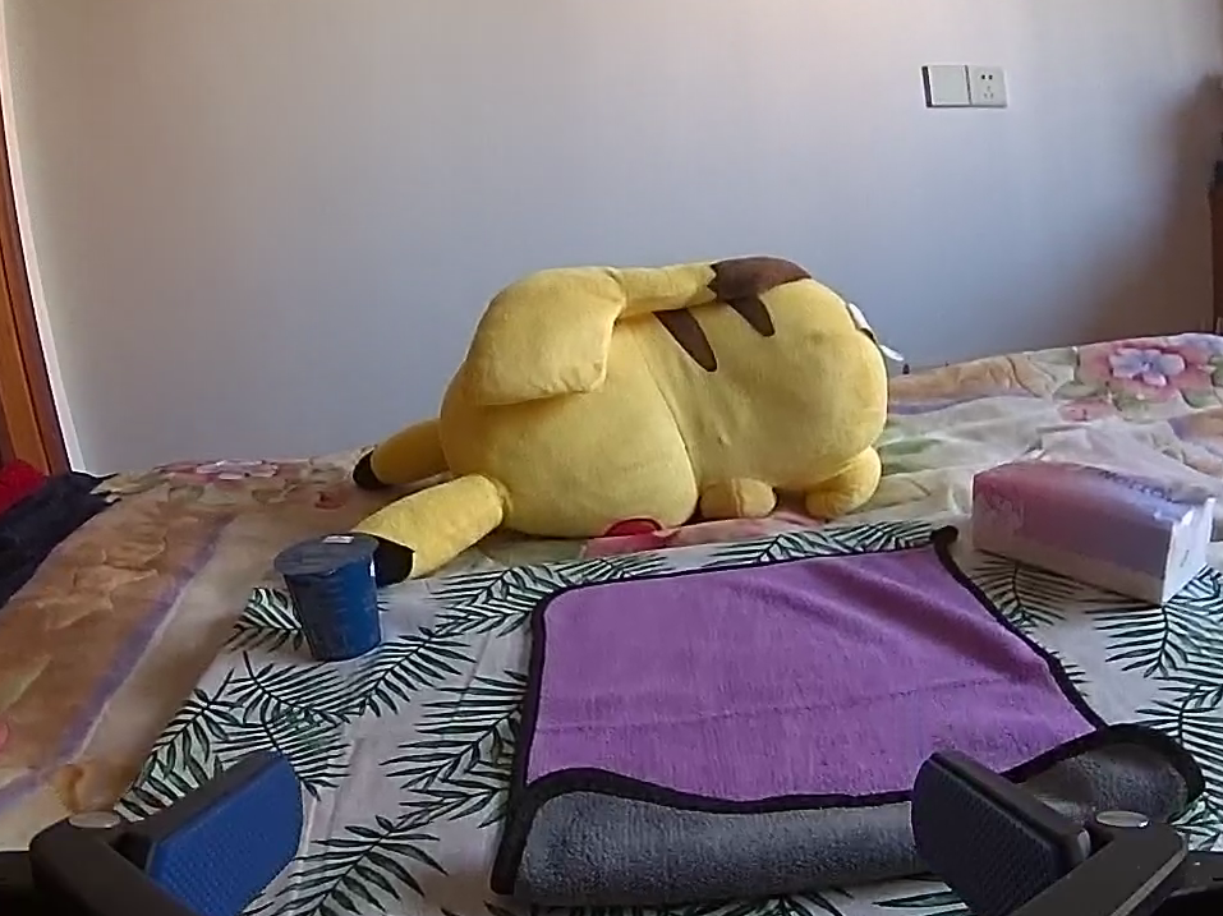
Input: Would panning the wrist camera slightly left bring the pink tissue pack nearer the image centre?
Output: no
Input: If the pink tissue pack got shoved toward the yellow plush toy, would it move to the right from the camera's view?
Output: no
